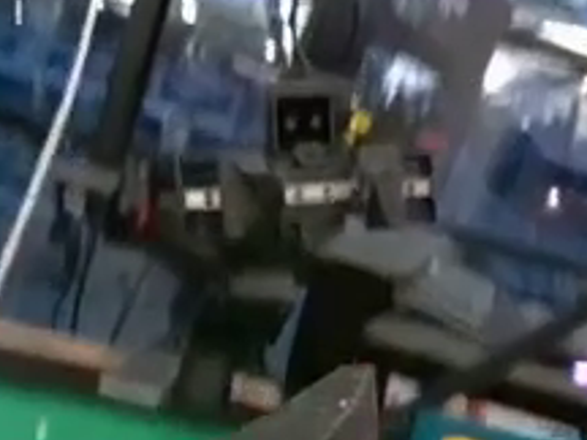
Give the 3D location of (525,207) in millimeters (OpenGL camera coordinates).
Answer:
(954, 53, -3534)

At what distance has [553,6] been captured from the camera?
3.534 m

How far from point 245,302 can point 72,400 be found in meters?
0.166

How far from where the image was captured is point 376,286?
3.564 ft

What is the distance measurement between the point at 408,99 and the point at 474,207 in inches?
88.78

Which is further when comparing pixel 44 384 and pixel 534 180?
pixel 534 180

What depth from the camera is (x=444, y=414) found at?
759 mm

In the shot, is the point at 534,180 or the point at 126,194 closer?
the point at 126,194

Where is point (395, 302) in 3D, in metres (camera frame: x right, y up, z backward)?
(0.133, -0.107, -1.138)

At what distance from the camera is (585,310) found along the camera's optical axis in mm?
800

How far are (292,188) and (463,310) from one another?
24.79 inches

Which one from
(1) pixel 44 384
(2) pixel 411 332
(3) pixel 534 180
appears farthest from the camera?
(3) pixel 534 180

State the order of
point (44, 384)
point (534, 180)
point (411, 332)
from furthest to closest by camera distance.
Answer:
point (534, 180)
point (411, 332)
point (44, 384)

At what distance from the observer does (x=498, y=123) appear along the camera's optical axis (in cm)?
355.1

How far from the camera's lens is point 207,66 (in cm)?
304.1

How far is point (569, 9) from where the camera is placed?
352.6cm

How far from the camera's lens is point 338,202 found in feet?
2.095

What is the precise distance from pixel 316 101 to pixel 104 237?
63.4 centimetres

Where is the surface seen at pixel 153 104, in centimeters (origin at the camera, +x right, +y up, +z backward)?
(-17.8, 15.4, -126.1)

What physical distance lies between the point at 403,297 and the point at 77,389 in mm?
485

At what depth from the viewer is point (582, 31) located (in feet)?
11.560
